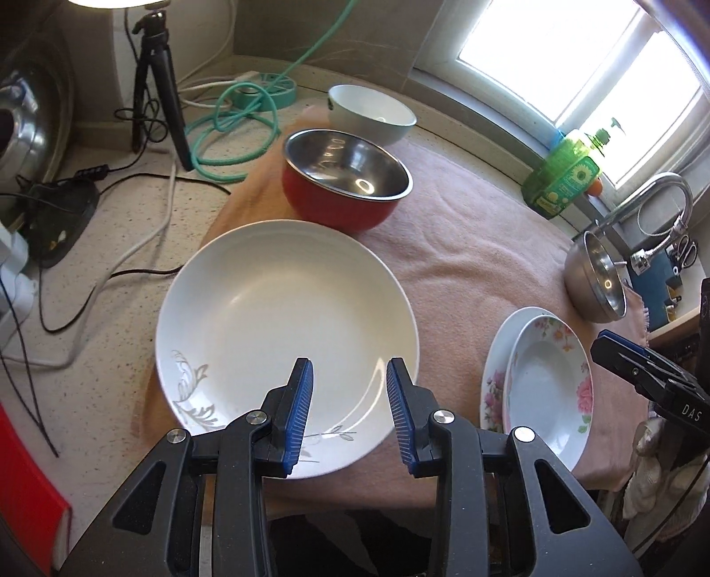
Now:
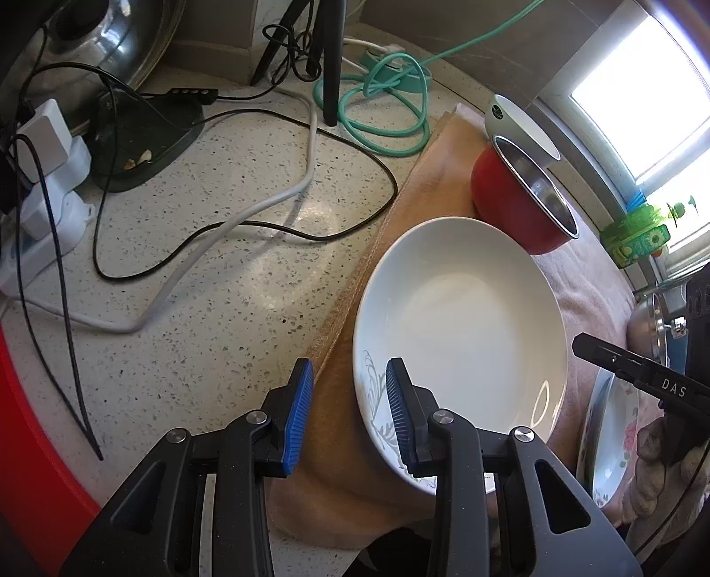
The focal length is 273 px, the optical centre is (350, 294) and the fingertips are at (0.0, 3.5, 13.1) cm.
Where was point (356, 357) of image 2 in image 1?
[157, 358]
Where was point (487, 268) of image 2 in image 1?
[305, 260]
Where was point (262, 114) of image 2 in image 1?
[138, 177]
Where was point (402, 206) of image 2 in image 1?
[216, 228]
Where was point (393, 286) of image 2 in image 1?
[195, 298]
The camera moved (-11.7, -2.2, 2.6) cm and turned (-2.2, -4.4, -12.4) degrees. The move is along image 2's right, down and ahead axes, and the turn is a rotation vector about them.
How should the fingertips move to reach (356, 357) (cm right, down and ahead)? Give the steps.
In image 1: (157, 358)
Lens distortion: too large to triangulate
Depth ≈ 12.4 cm
Right of the camera = (x - centre x) × depth / focal length = (356 - 350) × 12.4 / 273 = 0.3 cm
Down from the camera = (y - centre y) × depth / focal length = (357 - 294) × 12.4 / 273 = 2.9 cm
From the fingertips = (right, down, depth) - fingertips = (0.3, 2.9, 12.4) - (0.0, 3.5, 13.1) = (0.3, -0.6, -0.7) cm
Would closing now pinch that exact spot? yes
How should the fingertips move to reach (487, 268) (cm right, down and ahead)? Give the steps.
In image 1: (305, 260)
Lens distortion: too large to triangulate
Depth ≈ 18.1 cm
Right of the camera ≈ 9.9 cm
Down from the camera ≈ -1.9 cm
From the fingertips = (right, down, depth) - fingertips = (9.9, -1.9, 18.1) - (0.0, 3.5, 13.1) = (9.9, -5.4, 5.0) cm
Would closing now pinch that exact spot? no
